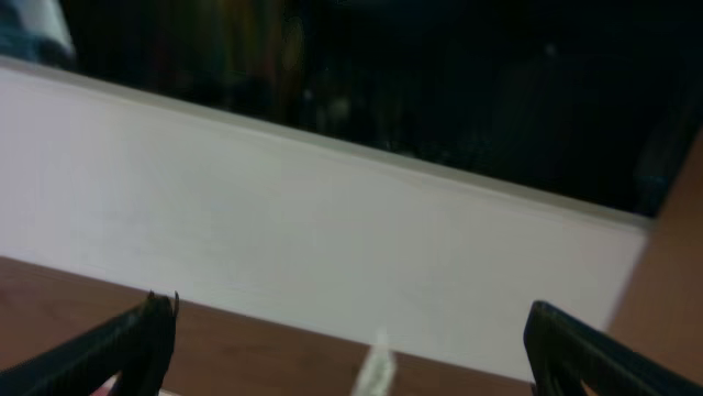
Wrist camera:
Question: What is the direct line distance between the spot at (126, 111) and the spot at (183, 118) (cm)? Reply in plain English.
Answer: The spot at (126, 111) and the spot at (183, 118) are 9.9 cm apart.

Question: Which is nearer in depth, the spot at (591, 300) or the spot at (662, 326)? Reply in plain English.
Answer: Of the two, the spot at (591, 300) and the spot at (662, 326), the one nearest the camera is the spot at (662, 326).

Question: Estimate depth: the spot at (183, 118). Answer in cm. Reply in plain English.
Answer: The distance between the lens and the spot at (183, 118) is 59.7 cm.

